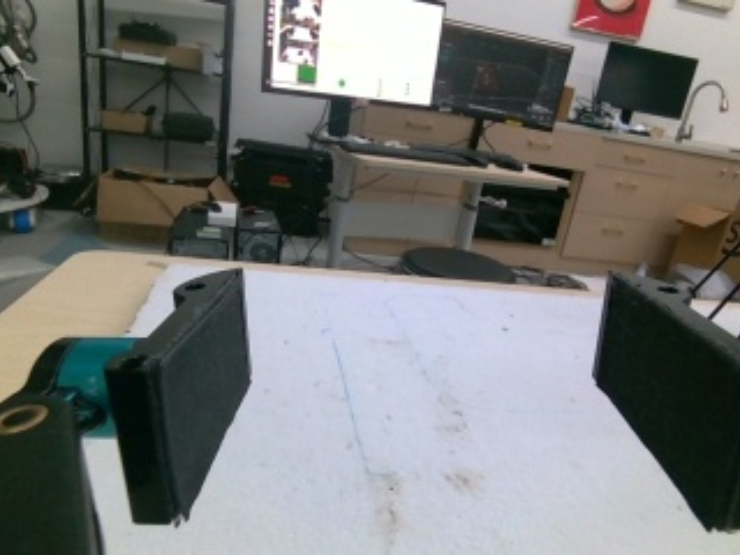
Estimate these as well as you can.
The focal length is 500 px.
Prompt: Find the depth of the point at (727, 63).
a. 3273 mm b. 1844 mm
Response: a

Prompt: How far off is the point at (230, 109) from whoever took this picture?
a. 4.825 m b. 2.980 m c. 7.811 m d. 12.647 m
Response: b

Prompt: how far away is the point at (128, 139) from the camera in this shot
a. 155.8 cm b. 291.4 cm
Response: b

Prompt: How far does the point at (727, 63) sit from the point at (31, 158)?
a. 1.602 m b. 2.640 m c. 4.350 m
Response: c

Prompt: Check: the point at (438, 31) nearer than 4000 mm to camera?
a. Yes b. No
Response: a

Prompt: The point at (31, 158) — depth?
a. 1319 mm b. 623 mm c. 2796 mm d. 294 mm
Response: c

